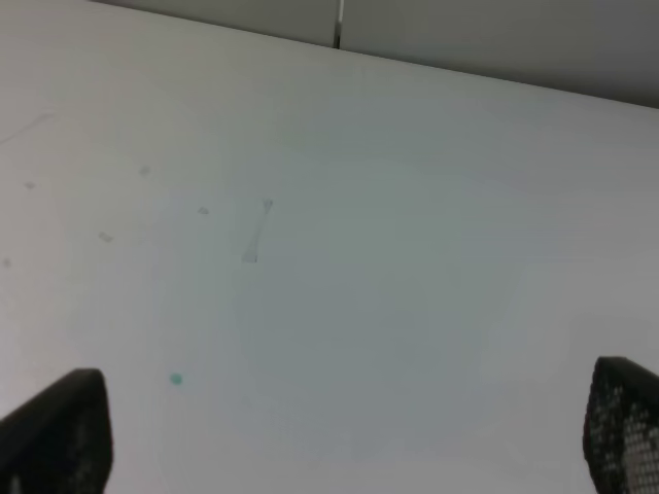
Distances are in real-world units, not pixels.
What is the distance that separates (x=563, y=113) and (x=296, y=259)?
330 mm

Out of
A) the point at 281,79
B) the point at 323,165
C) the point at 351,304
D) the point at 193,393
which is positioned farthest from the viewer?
the point at 281,79

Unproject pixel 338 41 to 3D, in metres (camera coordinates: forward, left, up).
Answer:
(0.660, -0.013, 0.222)

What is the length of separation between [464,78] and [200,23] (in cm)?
28.7

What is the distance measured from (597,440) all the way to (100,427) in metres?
0.092

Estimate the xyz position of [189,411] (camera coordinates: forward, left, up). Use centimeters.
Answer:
(38.4, 8.4, -9.8)

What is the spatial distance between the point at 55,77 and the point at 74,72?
0.018 meters

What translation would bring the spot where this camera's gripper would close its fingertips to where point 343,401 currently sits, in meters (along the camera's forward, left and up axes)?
(0.276, -0.006, -0.065)

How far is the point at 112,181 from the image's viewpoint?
1.651ft

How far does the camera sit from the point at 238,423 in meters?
0.381

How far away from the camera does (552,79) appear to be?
650 mm

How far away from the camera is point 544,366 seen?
0.426 m

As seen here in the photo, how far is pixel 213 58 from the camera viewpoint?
2.071 feet

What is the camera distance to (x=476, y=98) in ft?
2.049

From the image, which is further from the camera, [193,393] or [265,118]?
[265,118]

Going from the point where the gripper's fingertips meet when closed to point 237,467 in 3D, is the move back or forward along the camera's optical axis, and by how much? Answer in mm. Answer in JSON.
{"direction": "forward", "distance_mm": 244}

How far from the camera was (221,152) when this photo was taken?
541 millimetres

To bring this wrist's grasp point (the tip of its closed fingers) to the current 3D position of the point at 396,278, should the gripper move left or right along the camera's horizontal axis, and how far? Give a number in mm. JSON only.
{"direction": "right", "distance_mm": 49}

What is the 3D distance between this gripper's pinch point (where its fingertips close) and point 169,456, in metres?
0.278

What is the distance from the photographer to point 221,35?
659 millimetres

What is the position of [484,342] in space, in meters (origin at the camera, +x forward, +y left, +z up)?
(0.435, -0.111, -0.063)

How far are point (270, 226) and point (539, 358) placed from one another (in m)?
0.220

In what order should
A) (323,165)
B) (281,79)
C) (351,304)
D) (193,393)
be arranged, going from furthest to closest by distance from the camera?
(281,79), (323,165), (351,304), (193,393)

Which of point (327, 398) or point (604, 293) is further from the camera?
point (604, 293)

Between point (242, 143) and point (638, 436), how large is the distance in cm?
48.2

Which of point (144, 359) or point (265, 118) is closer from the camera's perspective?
point (144, 359)

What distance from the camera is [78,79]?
0.588m
